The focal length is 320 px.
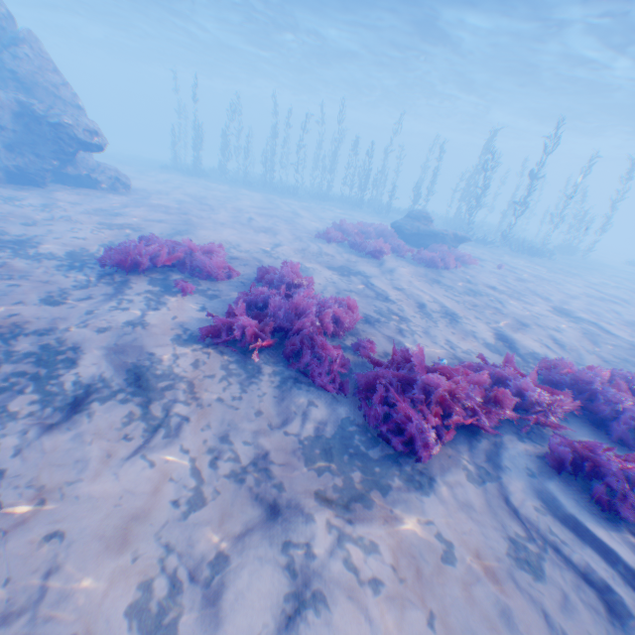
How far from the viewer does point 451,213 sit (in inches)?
2019

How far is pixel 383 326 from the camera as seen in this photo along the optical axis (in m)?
7.09

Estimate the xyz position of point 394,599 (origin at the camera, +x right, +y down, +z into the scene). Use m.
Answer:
(0.61, 2.22, 2.50)

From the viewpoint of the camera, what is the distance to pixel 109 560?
94.2 inches

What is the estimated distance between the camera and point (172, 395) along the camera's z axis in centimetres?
403

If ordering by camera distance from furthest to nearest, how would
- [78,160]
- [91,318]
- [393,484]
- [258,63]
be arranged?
[258,63] → [78,160] → [91,318] → [393,484]

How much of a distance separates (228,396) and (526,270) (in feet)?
59.5

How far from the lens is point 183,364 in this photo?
4617 millimetres

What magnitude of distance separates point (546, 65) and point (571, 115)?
14772 millimetres

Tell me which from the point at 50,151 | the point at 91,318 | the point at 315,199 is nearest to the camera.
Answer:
the point at 91,318

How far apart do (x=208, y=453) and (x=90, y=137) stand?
15.2 metres

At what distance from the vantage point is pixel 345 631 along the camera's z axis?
2.28 meters

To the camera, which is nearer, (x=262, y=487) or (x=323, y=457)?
(x=262, y=487)

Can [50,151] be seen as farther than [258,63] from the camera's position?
No

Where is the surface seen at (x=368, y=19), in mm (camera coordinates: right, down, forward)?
(3596, -20982, 22344)

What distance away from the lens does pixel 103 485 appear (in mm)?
2875

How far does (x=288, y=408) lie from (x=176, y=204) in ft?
47.3

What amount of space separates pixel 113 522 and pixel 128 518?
11 centimetres

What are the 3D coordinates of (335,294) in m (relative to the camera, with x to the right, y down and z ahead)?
(0.49, -0.62, 8.39)

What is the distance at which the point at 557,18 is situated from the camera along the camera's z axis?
58.4 ft

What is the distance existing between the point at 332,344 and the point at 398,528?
332cm

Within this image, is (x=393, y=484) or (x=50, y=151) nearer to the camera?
(x=393, y=484)

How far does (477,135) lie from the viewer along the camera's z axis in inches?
2179
